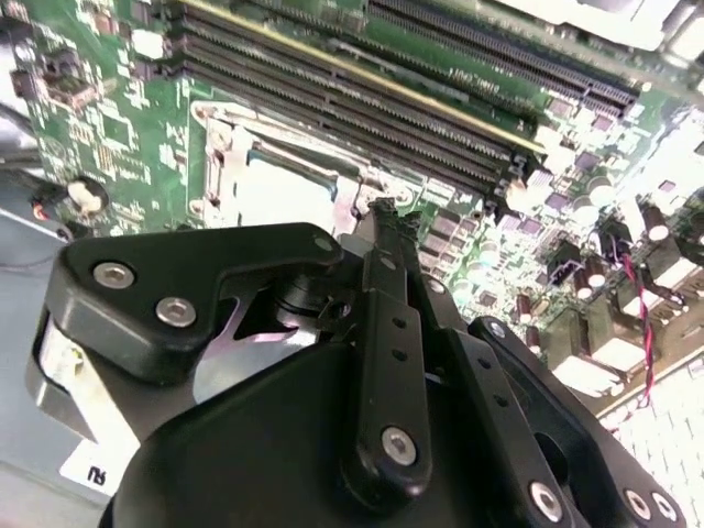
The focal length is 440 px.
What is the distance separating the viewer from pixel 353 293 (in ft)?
0.369

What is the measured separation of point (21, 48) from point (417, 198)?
0.618 feet

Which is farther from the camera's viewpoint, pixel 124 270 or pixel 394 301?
pixel 394 301

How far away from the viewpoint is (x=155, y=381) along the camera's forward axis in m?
0.071

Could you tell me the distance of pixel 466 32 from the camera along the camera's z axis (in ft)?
0.431

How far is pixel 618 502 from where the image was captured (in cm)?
7.5

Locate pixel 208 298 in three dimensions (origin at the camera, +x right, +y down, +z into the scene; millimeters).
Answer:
(-25, 7, 78)

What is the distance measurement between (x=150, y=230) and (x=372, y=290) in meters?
0.196

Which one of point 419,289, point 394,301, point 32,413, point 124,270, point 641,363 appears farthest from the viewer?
point 32,413

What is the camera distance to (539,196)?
15.4cm

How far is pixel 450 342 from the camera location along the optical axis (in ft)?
0.315

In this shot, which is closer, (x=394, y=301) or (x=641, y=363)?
(x=394, y=301)

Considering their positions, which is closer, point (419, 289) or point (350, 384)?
point (350, 384)

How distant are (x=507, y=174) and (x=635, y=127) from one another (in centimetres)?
4.3

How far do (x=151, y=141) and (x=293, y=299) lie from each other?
144 mm

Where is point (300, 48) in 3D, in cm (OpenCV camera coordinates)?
(-1.7, -7.4, 15.1)

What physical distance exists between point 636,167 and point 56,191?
11.16 inches

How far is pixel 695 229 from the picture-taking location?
0.157 meters

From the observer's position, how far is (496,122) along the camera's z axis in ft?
0.427

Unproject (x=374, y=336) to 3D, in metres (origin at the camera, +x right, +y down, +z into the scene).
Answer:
(0.005, 0.014, 0.084)

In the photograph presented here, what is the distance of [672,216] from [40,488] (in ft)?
0.903

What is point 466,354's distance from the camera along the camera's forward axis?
9.1cm

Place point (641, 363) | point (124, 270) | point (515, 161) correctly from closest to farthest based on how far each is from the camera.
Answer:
point (124, 270), point (515, 161), point (641, 363)
